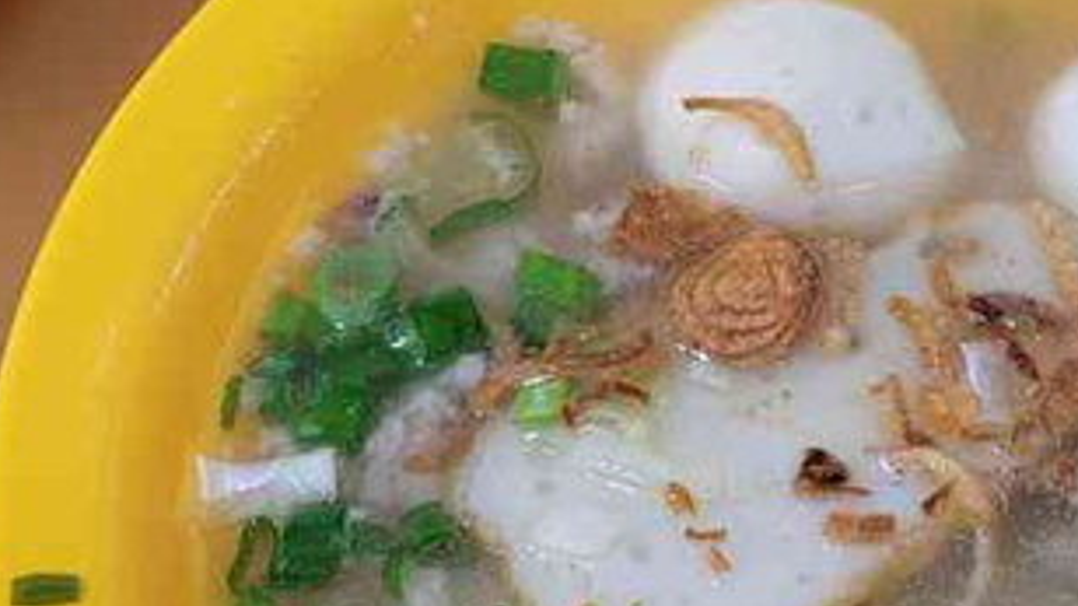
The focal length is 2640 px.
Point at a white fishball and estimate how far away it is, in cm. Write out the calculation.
Location: (820, 96)
Endpoints: (645, 78), (960, 152)
Size in the image = sqrt((960 - 645)**2 + (152 - 78)**2) = 324 px
Physical size ~ 3.6 cm
Depth = focal length * physical size / size in the image = 2640 * 3.6 / 324 = 29.3 cm
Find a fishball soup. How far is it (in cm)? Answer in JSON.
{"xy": [1023, 604], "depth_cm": 26.1}
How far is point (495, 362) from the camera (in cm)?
27.9
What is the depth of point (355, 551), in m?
0.27
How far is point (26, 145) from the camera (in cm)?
33.1
